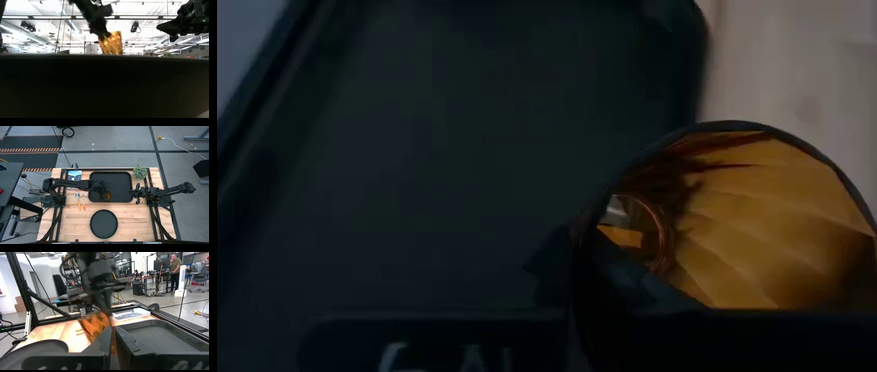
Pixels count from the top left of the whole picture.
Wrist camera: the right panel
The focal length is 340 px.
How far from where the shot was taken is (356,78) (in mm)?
296

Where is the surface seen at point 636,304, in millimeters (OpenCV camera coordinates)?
(16, 21, 61)

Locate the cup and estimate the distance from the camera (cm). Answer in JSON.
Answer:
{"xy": [753, 224], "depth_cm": 12.6}

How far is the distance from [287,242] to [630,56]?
31.3cm

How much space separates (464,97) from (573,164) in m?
0.109

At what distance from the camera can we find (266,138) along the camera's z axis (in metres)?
0.268

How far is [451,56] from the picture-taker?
293 mm

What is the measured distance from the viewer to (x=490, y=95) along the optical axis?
0.280 meters

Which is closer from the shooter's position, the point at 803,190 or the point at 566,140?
the point at 803,190

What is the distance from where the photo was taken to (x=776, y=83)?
27.4 cm

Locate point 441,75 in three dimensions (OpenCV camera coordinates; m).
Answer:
(-0.094, -0.098, 0.287)

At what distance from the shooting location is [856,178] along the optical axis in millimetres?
248

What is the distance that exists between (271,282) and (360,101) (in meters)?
0.159

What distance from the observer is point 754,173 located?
12.4 cm

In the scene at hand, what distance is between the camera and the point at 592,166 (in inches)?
10.13

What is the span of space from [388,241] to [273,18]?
0.243 meters

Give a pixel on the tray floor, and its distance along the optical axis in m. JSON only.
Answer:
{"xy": [423, 155], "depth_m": 0.269}

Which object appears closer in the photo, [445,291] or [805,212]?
[805,212]
